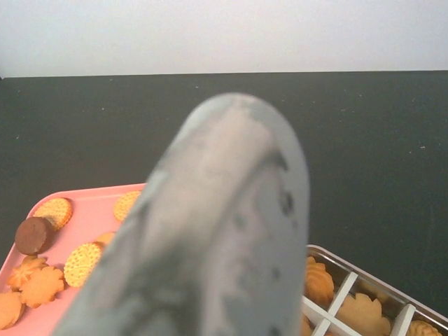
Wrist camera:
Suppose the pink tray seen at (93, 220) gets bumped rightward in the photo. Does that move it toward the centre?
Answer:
yes
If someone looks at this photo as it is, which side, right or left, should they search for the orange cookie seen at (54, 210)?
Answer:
left
